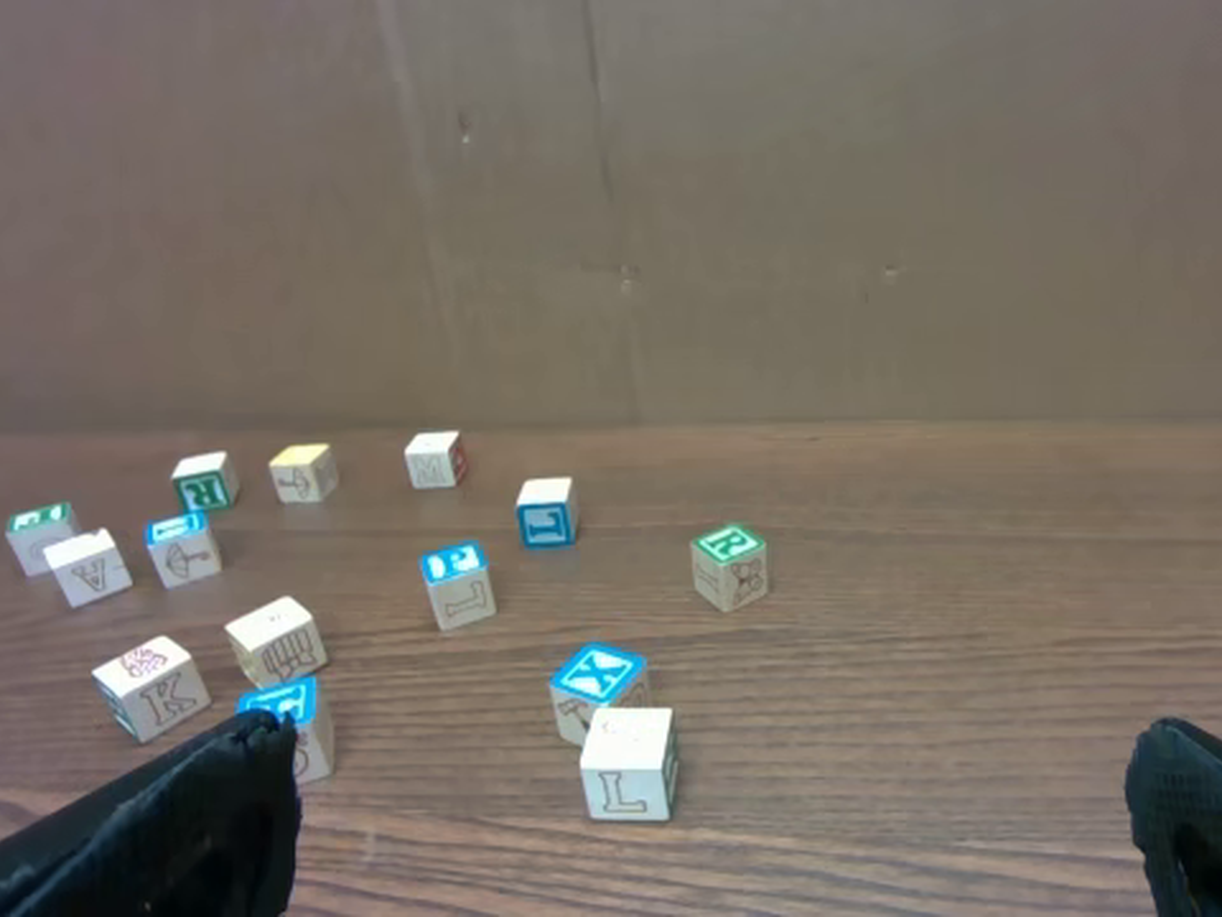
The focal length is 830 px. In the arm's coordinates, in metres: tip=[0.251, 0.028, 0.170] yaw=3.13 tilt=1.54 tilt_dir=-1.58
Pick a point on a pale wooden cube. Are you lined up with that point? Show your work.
Pale wooden cube: at (151, 686)
Going straight down, the gripper lands: below the picture
Error right in the picture ≈ -0.271 m
Error up in the picture ≈ 0.203 m
Picture right, in the arm's axes = (cos(yaw), sin(yaw)) = (cos(3.13), sin(3.13)) = (-1.000, 0.012)
Picture up, in the arm's axes = (-sin(yaw), cos(yaw)) = (-0.012, -1.000)
Move = error right × picture right + error up × picture up = -0.271 × (-1.000, 0.012) + 0.203 × (-0.012, -1.000) = (0.269, -0.206) m
New position = tip + move = (0.251, 0.028) + (0.269, -0.206) = (0.520, -0.178) m
Distance to move = √(0.269² + (-0.206)²) = 0.339 m
Lined up (within 0.02 m)? 0.339 ≥ 0.02, so no
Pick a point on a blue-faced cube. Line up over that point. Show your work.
Blue-faced cube: at (599, 678)
Going straight down, the gripper lands: below the picture
Error right in the picture ≈ -0.068 m
Error up in the picture ≈ 0.190 m
Picture right, in the arm's axes = (cos(yaw), sin(yaw)) = (cos(3.13), sin(3.13)) = (-1.000, 0.012)
Picture up, in the arm's axes = (-sin(yaw), cos(yaw)) = (-0.012, -1.000)
Move = error right × picture right + error up × picture up = -0.068 × (-1.000, 0.012) + 0.190 × (-0.012, -1.000) = (0.066, -0.191) m
New position = tip + move = (0.251, 0.028) + (0.066, -0.191) = (0.317, -0.163) m
Distance to move = √(0.066² + (-0.191)²) = 0.202 m
Lined up before the move (within 0.02 m)? 0.202 ≥ 0.02, so no
